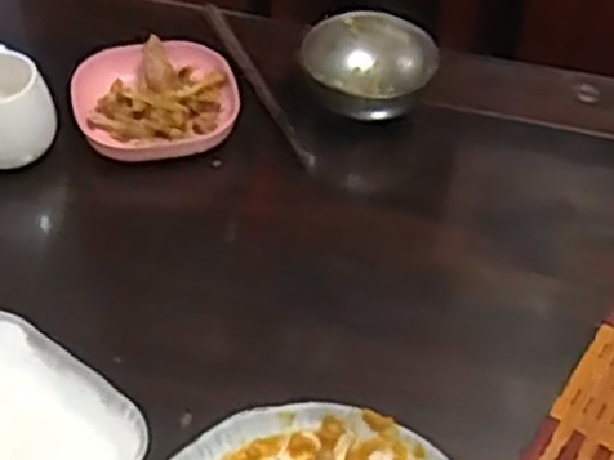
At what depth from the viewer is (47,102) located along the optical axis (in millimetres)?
812

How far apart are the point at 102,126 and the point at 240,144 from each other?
129 mm

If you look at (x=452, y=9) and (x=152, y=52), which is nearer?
(x=152, y=52)

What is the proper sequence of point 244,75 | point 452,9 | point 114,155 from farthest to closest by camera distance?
point 452,9, point 244,75, point 114,155

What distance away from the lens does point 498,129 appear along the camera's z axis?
36.65 inches

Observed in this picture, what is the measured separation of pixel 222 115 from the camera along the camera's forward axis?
867 millimetres

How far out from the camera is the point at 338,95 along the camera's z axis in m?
0.885

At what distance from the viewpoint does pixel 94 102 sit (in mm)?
865

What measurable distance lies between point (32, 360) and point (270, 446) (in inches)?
7.14

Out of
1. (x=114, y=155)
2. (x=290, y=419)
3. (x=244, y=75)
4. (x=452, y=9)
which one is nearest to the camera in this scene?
(x=290, y=419)

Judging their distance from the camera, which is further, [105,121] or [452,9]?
[452,9]

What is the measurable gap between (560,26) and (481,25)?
22.0 centimetres

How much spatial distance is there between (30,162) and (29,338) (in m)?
0.224

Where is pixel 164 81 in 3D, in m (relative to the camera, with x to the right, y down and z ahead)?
(-0.133, -0.138, 0.874)

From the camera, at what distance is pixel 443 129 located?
3.090 feet

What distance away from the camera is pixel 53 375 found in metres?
0.650

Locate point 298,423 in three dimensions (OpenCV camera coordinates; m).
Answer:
(-0.006, 0.128, 0.616)

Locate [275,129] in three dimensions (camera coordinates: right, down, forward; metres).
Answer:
(-0.029, -0.093, 0.864)

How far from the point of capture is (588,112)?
2.993 ft

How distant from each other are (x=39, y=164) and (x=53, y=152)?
0.016m

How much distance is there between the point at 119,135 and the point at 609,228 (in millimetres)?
483

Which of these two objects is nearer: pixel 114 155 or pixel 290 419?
pixel 290 419

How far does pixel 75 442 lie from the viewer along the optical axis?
624mm
